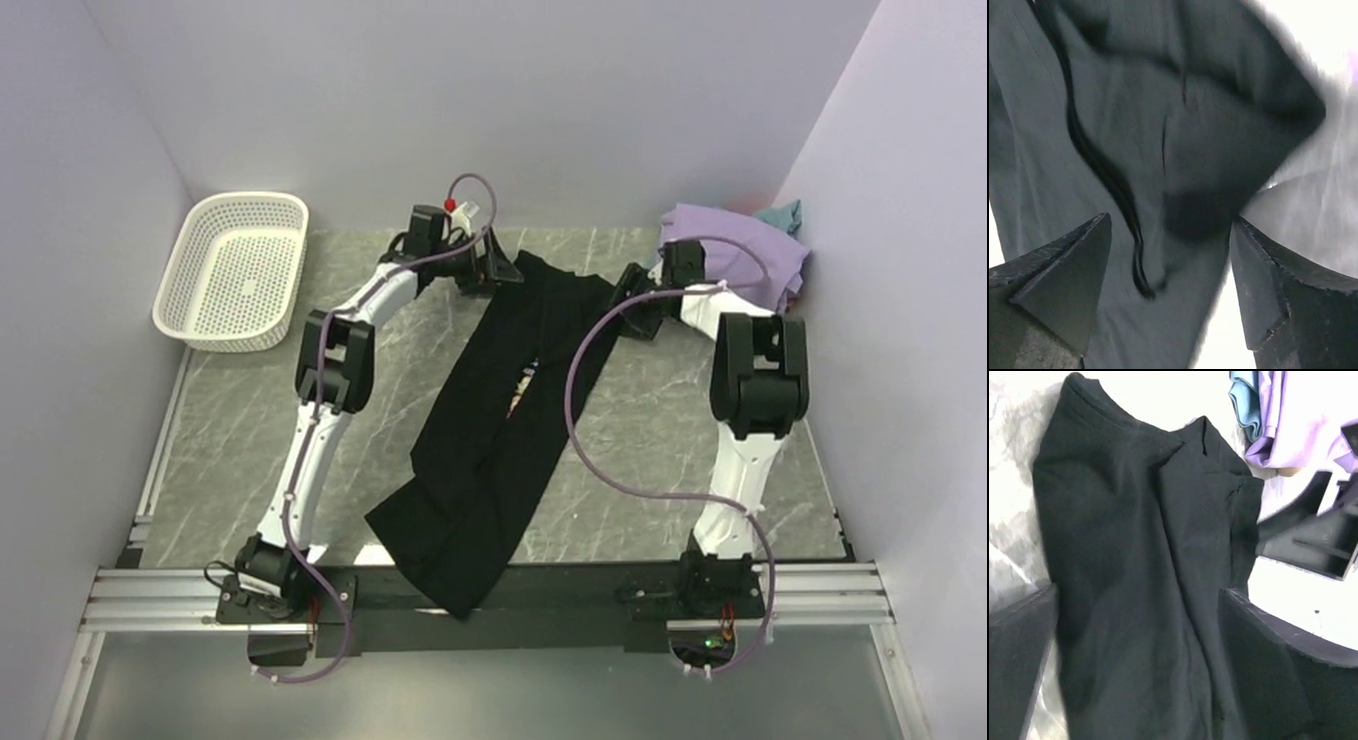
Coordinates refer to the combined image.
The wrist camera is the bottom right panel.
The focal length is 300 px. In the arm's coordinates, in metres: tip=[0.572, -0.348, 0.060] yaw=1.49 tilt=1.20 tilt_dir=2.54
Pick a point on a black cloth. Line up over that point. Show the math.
Black cloth: pixel (1127, 548)
Where the gripper would land: (1097, 591)
Gap right in the image ≈ 0.025 m
Gap up in the image ≈ 0.025 m
Image right, in the arm's axes = (cos(yaw), sin(yaw)) = (cos(1.49), sin(1.49)) = (0.081, 0.997)
Image up, in the arm's axes = (-sin(yaw), cos(yaw)) = (-0.997, 0.081)
Move = gap right · image right + gap up · image up = 0.025 · (0.081, 0.997) + 0.025 · (-0.997, 0.081) = (-0.023, 0.027) m
New position = tip + move = (0.572, -0.348) + (-0.023, 0.027) = (0.549, -0.321) m
Distance to move = √((-0.023)² + 0.027²) = 0.035 m
Lined up to begin with (within 0.02 m)? 0.035 ≥ 0.02, so no
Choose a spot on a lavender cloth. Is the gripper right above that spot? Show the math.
Lavender cloth: pixel (1312, 417)
Where the gripper would land: (1097, 591)
Gap right in the image ≈ 0.254 m
Gap up in the image ≈ 0.188 m
Image right, in the arm's axes = (cos(yaw), sin(yaw)) = (cos(1.49), sin(1.49)) = (0.081, 0.997)
Image up, in the arm's axes = (-sin(yaw), cos(yaw)) = (-0.997, 0.081)
Move = gap right · image right + gap up · image up = 0.254 · (0.081, 0.997) + 0.188 · (-0.997, 0.081) = (-0.167, 0.268) m
New position = tip + move = (0.572, -0.348) + (-0.167, 0.268) = (0.405, -0.080) m
Distance to move = √((-0.167)² + 0.268²) = 0.316 m
Lined up (within 0.02 m)? 0.316 ≥ 0.02, so no
